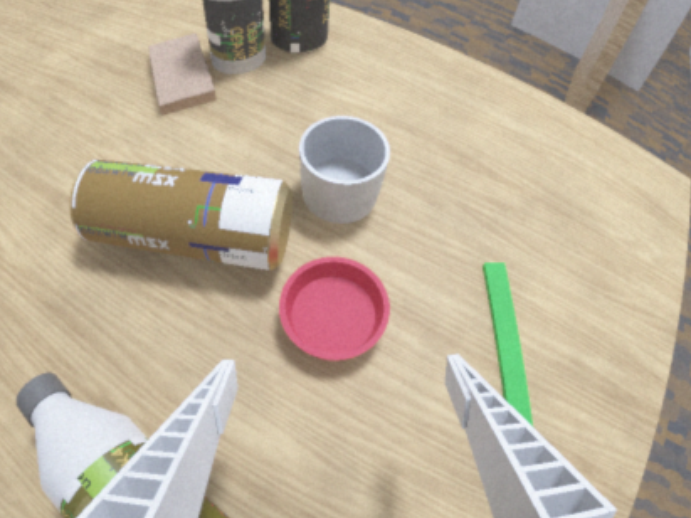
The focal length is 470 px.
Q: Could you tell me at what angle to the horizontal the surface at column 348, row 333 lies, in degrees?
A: 0
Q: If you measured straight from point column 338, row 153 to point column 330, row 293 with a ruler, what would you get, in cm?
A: 10
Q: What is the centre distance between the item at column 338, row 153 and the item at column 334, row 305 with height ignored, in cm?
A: 9
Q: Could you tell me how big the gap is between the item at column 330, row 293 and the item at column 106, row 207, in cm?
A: 1
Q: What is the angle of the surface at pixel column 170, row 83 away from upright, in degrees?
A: 90
